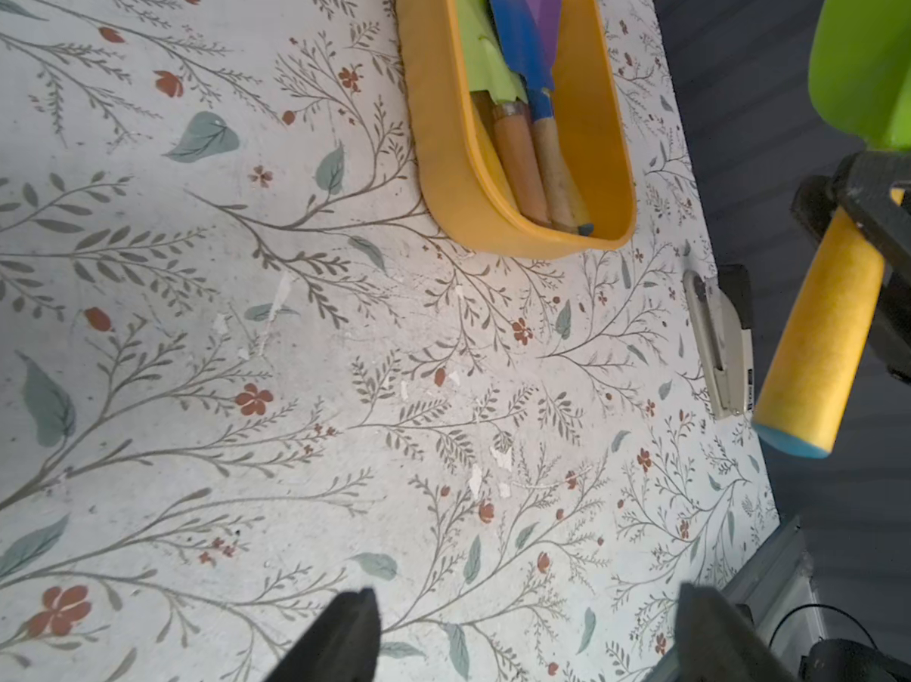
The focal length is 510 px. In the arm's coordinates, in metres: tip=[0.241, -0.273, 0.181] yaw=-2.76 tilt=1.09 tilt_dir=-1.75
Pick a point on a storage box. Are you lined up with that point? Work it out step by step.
Storage box: pixel (444, 141)
Spot straight below the gripper: (227, 577)
Offset right in the image ≈ 0.055 m
Offset up in the image ≈ 0.203 m
Image right, in the arm's axes = (cos(yaw), sin(yaw)) = (cos(-2.76), sin(-2.76)) = (-0.928, -0.372)
Image up, in the arm's axes = (-sin(yaw), cos(yaw)) = (0.372, -0.928)
Move = offset right × image right + offset up × image up = 0.055 × (-0.928, -0.372) + 0.203 × (0.372, -0.928) = (0.024, -0.209) m
Target = tip + move = (0.241, -0.273) + (0.024, -0.209) = (0.265, -0.482) m
Length of the move = √(0.024² + (-0.209)²) = 0.210 m
Lined up (within 0.02 m)? 0.210 ≥ 0.02, so no
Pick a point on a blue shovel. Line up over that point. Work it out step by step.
Blue shovel: pixel (522, 30)
Spot straight below the gripper: (227, 577)
Offset right in the image ≈ 0.115 m
Offset up in the image ≈ 0.333 m
Image right, in the arm's axes = (cos(yaw), sin(yaw)) = (cos(-2.76), sin(-2.76)) = (-0.928, -0.372)
Image up, in the arm's axes = (-sin(yaw), cos(yaw)) = (0.372, -0.928)
Move = offset right × image right + offset up × image up = 0.115 × (-0.928, -0.372) + 0.333 × (0.372, -0.928) = (0.017, -0.352) m
Target = tip + move = (0.241, -0.273) + (0.017, -0.352) = (0.258, -0.625) m
Length of the move = √(0.017² + (-0.352)²) = 0.352 m
Lined up already (within 0.02 m)? 0.352 ≥ 0.02, so no
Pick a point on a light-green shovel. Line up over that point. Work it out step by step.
Light-green shovel: pixel (476, 22)
Spot straight below the gripper: (227, 577)
Offset right in the image ≈ 0.076 m
Offset up in the image ≈ 0.311 m
Image right, in the arm's axes = (cos(yaw), sin(yaw)) = (cos(-2.76), sin(-2.76)) = (-0.928, -0.372)
Image up, in the arm's axes = (-sin(yaw), cos(yaw)) = (0.372, -0.928)
Move = offset right × image right + offset up × image up = 0.076 × (-0.928, -0.372) + 0.311 × (0.372, -0.928) = (0.045, -0.317) m
Target = tip + move = (0.241, -0.273) + (0.045, -0.317) = (0.286, -0.590) m
Length of the move = √(0.045² + (-0.317)²) = 0.320 m
Lined up already (within 0.02 m)? 0.320 ≥ 0.02, so no
